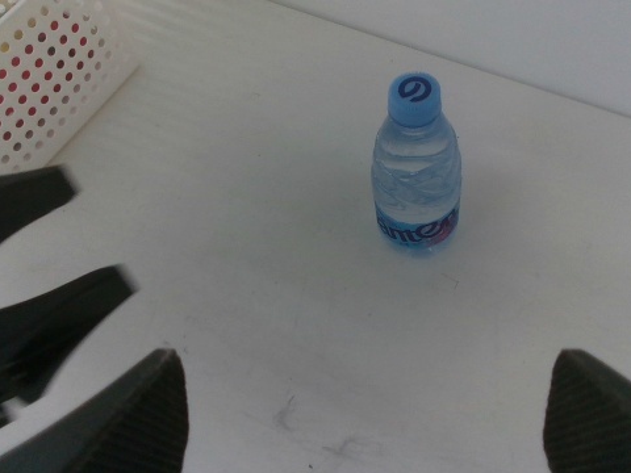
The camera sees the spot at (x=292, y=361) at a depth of 446 mm.
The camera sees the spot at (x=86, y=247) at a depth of 519 mm.
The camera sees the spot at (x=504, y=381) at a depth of 420 mm.
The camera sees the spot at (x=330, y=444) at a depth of 413 mm.
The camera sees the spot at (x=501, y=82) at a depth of 555 mm.
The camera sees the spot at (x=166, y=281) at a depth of 493 mm.
